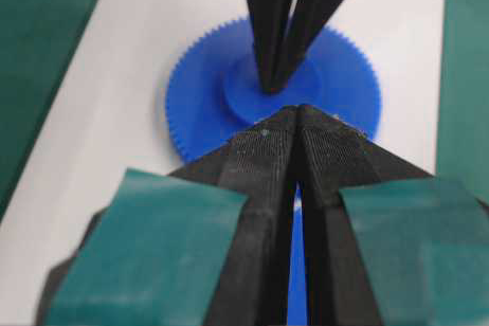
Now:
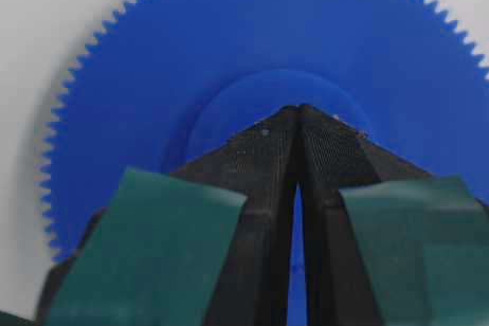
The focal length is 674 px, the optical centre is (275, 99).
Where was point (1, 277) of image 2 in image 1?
out of view
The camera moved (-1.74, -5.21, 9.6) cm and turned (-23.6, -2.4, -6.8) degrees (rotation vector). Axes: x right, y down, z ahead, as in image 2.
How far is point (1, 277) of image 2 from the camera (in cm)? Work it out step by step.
Match in image 1: out of view, so can't triangulate
Depth by eye ≈ 21.1 cm
